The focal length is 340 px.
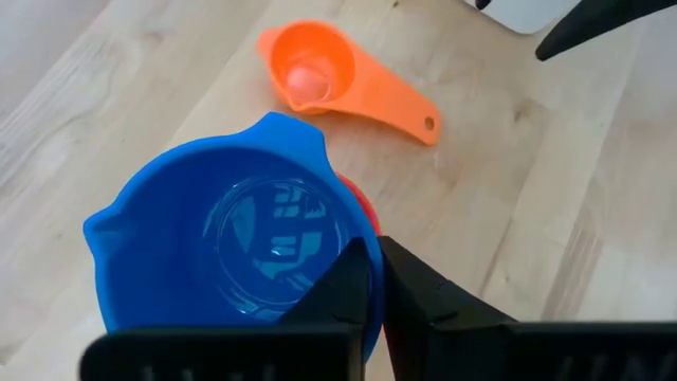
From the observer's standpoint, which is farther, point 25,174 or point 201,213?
point 25,174

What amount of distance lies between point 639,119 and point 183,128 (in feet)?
1.17

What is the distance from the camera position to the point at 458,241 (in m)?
0.24

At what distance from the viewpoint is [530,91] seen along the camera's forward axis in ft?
0.89

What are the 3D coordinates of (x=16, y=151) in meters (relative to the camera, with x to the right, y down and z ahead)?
(-0.206, -0.027, 0.215)

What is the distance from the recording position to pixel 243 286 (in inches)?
5.09

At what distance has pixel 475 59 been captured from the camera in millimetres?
272

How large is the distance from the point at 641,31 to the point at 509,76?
14.2 cm

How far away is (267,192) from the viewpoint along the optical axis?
12.8 cm

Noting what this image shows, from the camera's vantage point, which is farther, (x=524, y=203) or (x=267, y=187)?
(x=524, y=203)

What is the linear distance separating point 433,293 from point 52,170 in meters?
0.25

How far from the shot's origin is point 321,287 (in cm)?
7.0

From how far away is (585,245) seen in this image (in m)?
0.25

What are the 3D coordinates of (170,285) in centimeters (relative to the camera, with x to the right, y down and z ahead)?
(-5.8, 3.1, 11.5)

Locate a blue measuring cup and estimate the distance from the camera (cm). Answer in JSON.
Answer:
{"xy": [238, 254], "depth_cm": 13.0}

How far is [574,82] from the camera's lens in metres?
0.28

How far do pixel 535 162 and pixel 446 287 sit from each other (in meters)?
0.23

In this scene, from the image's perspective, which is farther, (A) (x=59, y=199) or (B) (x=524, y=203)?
(B) (x=524, y=203)
